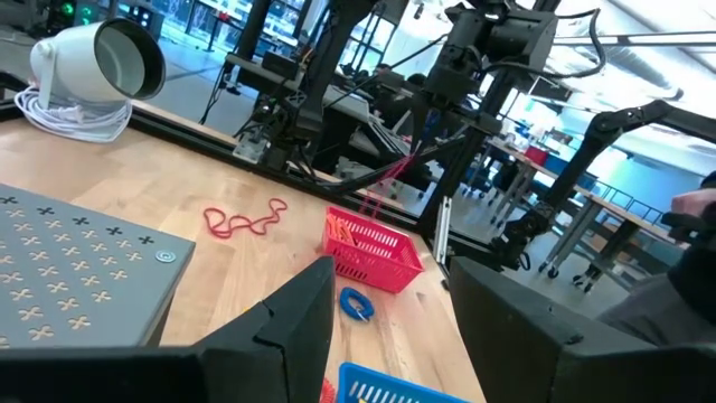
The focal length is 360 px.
How far off are the gripper fingertips from the red basket @ (378, 262)?
A: 40.7 cm
B: 5.4 cm
C: 20.8 cm
D: 10.6 cm

A

